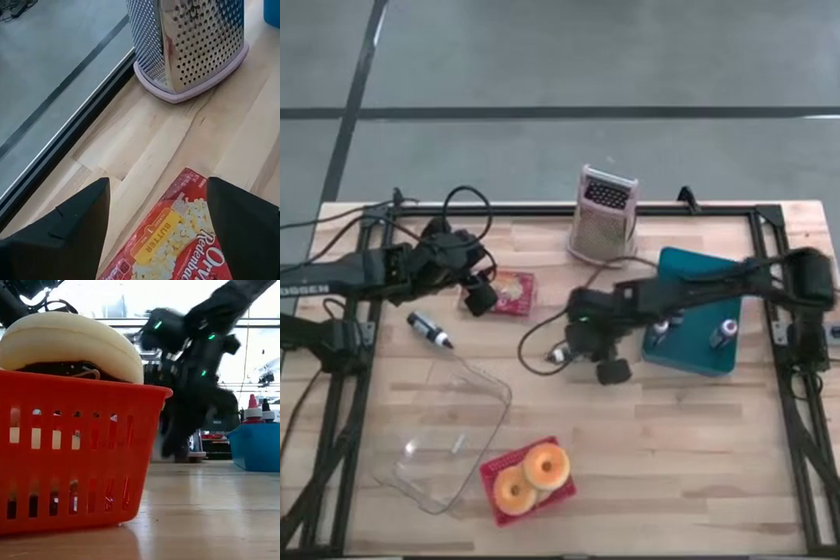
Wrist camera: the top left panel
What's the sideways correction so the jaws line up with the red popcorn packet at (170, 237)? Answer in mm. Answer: 23 millimetres to the right
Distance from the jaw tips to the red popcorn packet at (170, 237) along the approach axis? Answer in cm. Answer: around 10.6 centimetres
